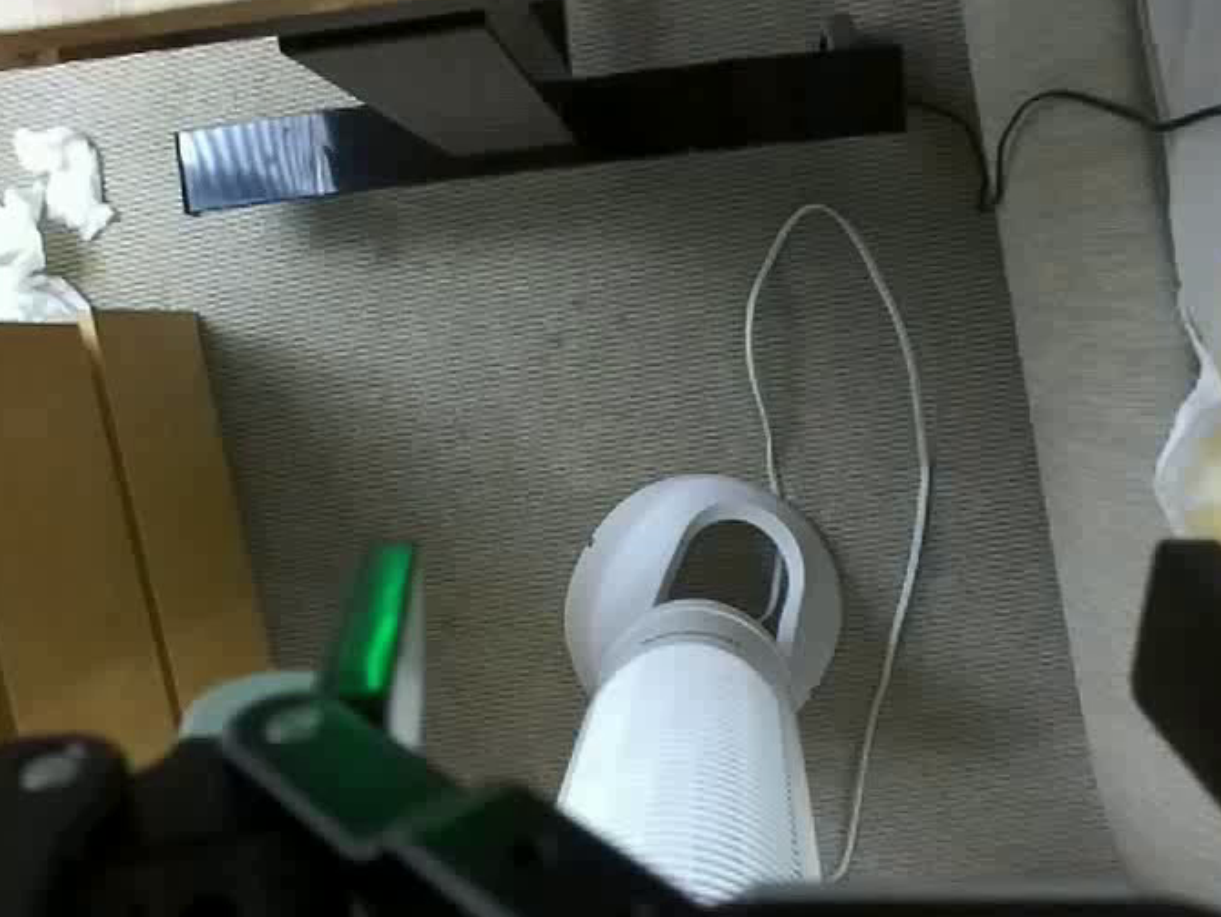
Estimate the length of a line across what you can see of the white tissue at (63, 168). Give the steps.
Actual size: about 11.2 cm
Edges: (42, 130), (99, 230)
Apparent size = sqrt((99 - 42)^2 + (230 - 130)^2) = 115 px
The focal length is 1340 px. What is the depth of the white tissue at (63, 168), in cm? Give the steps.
Depth = focal length * actual size / apparent size = 1340 * 11.2 / 115 = 130.5 cm
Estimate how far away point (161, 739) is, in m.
1.020
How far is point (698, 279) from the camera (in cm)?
122.0
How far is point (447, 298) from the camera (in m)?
1.263
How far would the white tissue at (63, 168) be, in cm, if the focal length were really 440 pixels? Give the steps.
Depth = focal length * actual size / apparent size = 440 * 11.2 / 115 = 42.9 cm
